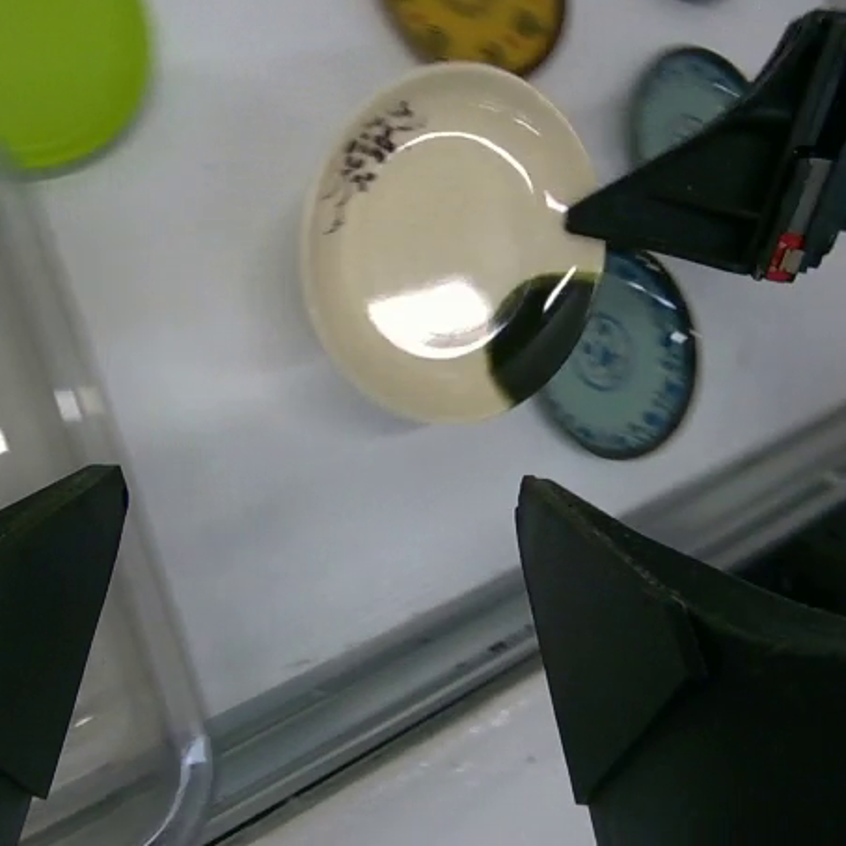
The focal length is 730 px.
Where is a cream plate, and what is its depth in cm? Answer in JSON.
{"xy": [450, 286], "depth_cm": 32.9}
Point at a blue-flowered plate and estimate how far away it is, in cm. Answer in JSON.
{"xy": [619, 397], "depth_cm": 50.1}
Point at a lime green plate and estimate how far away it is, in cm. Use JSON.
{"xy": [23, 43], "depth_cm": 35.9}
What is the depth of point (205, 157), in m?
0.398
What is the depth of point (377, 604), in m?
0.420
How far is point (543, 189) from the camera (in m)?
0.335
